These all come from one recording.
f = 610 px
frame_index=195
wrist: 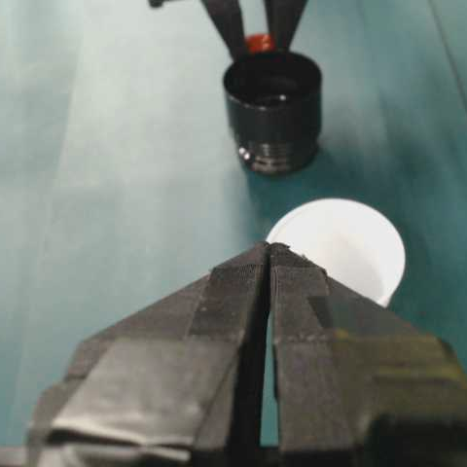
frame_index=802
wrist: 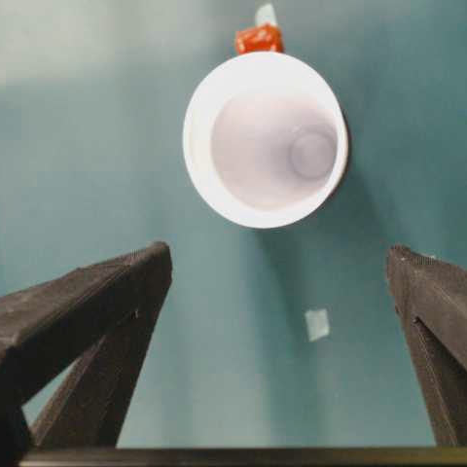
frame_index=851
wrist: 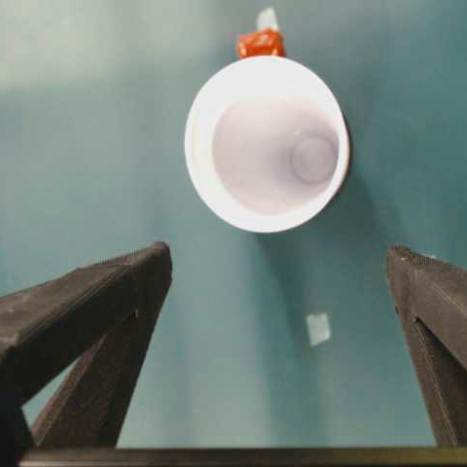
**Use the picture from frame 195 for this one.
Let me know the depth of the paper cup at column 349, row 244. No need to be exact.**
approximately 366 mm

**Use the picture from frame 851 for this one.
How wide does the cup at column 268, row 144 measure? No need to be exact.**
approximately 73 mm

